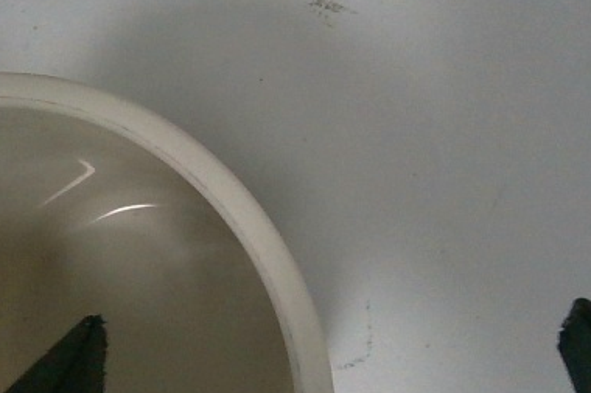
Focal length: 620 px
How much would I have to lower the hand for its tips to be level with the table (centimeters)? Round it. 6 cm
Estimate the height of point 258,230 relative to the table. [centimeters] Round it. 9 cm
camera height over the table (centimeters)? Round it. 17 cm
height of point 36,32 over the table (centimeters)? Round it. 0 cm
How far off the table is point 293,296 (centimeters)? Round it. 8 cm
